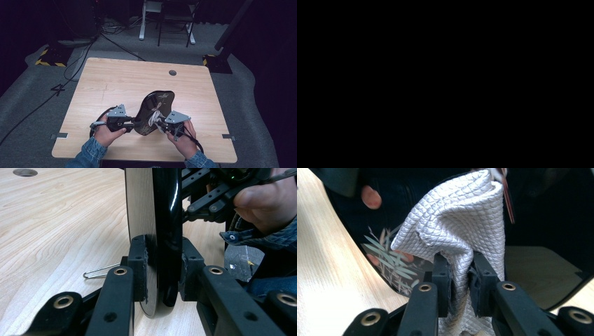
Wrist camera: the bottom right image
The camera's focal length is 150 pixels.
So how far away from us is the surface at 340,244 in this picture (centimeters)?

20.9 centimeters

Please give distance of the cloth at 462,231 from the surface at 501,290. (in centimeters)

3.8 centimeters

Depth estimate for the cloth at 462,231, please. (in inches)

3.4 inches

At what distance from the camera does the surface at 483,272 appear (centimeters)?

7.4 centimeters

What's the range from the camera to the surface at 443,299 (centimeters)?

7.3 centimeters

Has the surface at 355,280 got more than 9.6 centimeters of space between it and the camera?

Yes

